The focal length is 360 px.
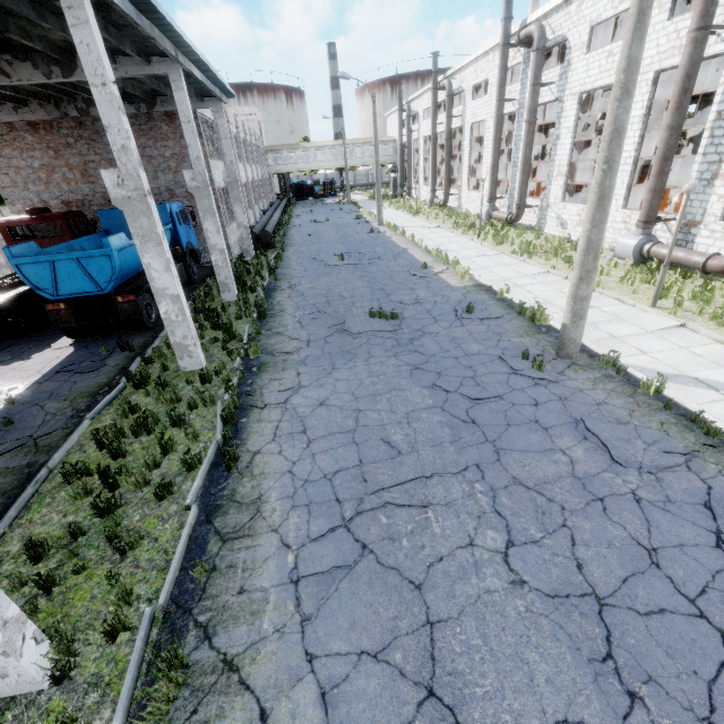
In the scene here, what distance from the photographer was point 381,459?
20.8 ft

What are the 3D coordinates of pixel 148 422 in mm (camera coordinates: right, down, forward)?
(-4533, 1287, 7695)

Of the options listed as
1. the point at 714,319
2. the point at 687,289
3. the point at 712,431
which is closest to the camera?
the point at 712,431

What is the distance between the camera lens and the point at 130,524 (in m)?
5.54

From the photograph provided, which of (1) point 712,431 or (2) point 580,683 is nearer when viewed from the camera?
(2) point 580,683

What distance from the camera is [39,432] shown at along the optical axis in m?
7.86

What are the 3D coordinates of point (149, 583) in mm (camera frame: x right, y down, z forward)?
(-2753, 2871, 4699)

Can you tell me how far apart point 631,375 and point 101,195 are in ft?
80.6

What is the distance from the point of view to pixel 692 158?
3039cm

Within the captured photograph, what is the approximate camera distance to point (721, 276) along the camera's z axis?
13094mm

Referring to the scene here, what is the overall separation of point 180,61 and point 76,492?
1236 centimetres

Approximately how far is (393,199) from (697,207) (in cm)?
3751

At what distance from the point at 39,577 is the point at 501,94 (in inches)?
1194

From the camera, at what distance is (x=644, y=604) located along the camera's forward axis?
4.04 metres

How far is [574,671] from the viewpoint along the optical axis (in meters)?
3.57

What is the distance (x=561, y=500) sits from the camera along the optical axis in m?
5.31

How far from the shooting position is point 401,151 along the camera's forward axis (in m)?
47.9

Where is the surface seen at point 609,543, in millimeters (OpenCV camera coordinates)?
(3198, 2349, 4684)

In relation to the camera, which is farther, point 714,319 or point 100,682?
point 714,319

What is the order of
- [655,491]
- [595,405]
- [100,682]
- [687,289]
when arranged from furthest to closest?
[687,289] → [595,405] → [655,491] → [100,682]

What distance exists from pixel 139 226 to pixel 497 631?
972 cm

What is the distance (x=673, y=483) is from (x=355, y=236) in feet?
79.4

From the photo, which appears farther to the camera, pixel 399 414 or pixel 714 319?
pixel 714 319
